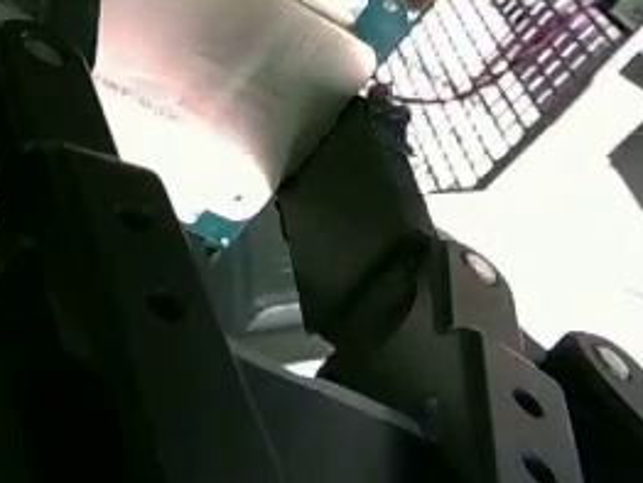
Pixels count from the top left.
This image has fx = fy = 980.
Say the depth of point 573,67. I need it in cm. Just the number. 24.5
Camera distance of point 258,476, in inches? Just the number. 2.7
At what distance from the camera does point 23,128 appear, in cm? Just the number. 9.0
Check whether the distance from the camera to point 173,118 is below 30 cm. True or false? True.
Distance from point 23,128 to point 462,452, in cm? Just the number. 4.9
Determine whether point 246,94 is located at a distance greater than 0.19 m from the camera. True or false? False.
